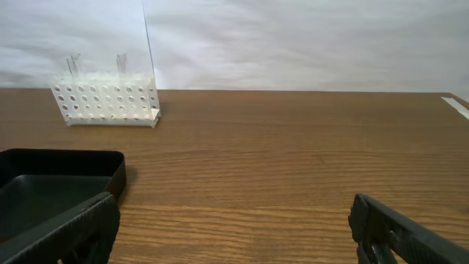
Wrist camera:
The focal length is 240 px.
How far in front of the tool tip does the dark tray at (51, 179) sit along the gripper's axis, ignoring sideways offset?
Approx. 0.195m.
Need to know: does aligning with the dark tray require a leftward move of the jaws? Answer yes or no.
yes
